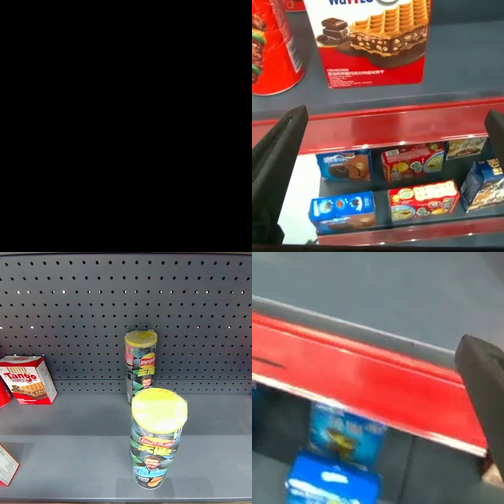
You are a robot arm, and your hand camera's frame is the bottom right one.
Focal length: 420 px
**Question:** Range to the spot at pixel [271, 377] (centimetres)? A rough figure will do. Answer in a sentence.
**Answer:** The z-distance from the camera to the spot at pixel [271, 377] is 25 cm.

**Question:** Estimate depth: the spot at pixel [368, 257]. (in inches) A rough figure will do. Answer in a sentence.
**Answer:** The camera is separated from the spot at pixel [368, 257] by 11 in.

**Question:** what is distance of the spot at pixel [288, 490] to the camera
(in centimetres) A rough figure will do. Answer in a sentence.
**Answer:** From the lens, the spot at pixel [288, 490] is about 52 cm away.

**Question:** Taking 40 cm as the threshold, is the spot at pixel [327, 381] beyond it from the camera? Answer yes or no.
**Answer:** No.

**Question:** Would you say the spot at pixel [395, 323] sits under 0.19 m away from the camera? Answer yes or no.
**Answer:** No.

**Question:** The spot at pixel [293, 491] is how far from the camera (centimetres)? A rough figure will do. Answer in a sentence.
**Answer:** The camera is separated from the spot at pixel [293, 491] by 51 cm.

